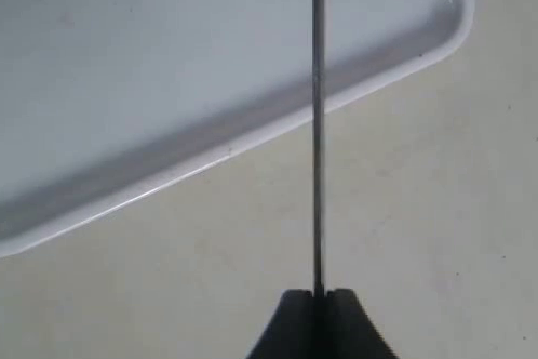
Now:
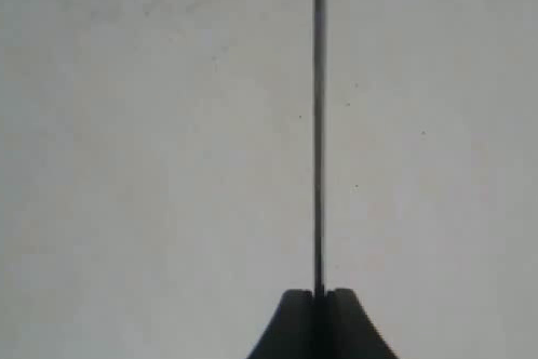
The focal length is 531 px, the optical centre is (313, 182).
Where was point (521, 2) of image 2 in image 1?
out of view
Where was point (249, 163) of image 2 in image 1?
[414, 323]
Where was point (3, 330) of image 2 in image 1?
out of view
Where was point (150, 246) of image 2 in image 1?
out of view
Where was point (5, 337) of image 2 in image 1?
out of view
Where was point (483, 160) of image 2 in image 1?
out of view
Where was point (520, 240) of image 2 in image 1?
out of view
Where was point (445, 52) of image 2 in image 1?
out of view
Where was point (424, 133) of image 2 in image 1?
out of view
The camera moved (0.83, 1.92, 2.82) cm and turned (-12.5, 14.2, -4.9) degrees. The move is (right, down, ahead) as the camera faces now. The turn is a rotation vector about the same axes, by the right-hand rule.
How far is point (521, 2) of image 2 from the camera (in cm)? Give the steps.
In image 1: out of view, so can't triangulate
Depth by eye ≈ 31.0 cm
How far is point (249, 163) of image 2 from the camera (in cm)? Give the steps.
In image 1: (414, 323)
Lens distortion: small
Without the rotation = (414, 323) rotated by (12.5, -14.2, 4.9) degrees = (273, 205)
Disparity in y = 205 - 163 = 42 px
Pixels from centre = 205 - 182 = 23 px
Depth = (focal length × move down - pixels from centre × move ahead) / disparity = (531 × 1.92 - 23 × 2.82) / 42 = (1019.52 - 64.86) / 42 = 954.66 / 42 = 22.7 cm
